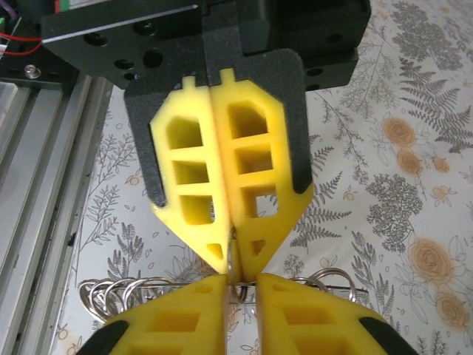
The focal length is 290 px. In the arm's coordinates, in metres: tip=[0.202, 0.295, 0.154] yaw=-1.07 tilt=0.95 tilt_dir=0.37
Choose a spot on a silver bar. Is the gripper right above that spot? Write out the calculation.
Silver bar: at (38, 330)
Going straight down, the gripper lands at: (207, 313)
Offset right in the picture ≈ -0.119 m
Offset up in the picture ≈ -0.010 m
Picture right, in the arm's axes = (cos(yaw), sin(yaw)) = (cos(-1.07), sin(-1.07)) = (0.480, -0.877)
Picture up, in the arm's axes = (-sin(yaw), cos(yaw)) = (0.877, 0.480)
Move = offset right · picture right + offset up · picture up = -0.119 · (0.480, -0.877) + (-0.010) · (0.877, 0.480) = (-0.066, 0.100) m
New position = tip + move = (0.202, 0.295) + (-0.066, 0.100) = (0.136, 0.395) m
Distance to move = √((-0.066)² + 0.100²) = 0.120 m
Lined up (within 0.02 m)? 0.120 ≥ 0.02, so no
